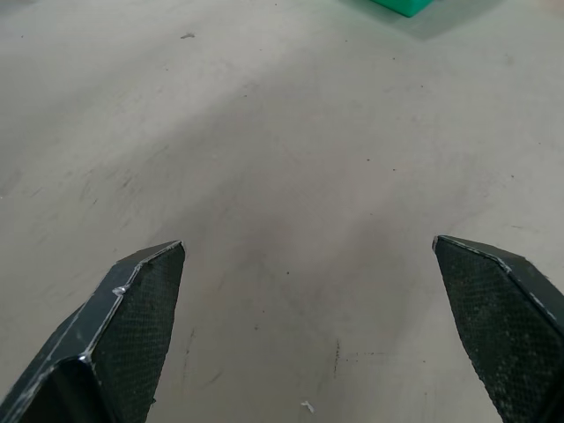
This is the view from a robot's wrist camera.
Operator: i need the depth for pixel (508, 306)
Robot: approximately 6.9 cm
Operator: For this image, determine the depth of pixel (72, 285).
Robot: approximately 12.6 cm
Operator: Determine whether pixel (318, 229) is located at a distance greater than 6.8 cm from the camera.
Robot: yes
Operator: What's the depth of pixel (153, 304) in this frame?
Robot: approximately 7.8 cm
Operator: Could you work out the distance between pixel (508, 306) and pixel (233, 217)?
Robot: approximately 9.6 cm
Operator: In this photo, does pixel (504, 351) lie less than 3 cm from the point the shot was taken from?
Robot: no
